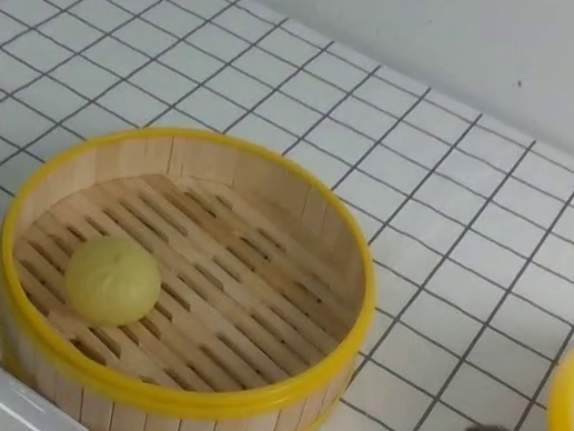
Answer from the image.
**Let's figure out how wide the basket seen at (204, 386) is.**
8.8 in or so.

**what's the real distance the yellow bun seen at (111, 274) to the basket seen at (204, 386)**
It comes to 3.2 in.

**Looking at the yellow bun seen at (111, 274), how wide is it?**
That'd be about 2.1 in.

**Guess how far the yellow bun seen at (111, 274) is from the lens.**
Roughly 22.5 in from the viewpoint.

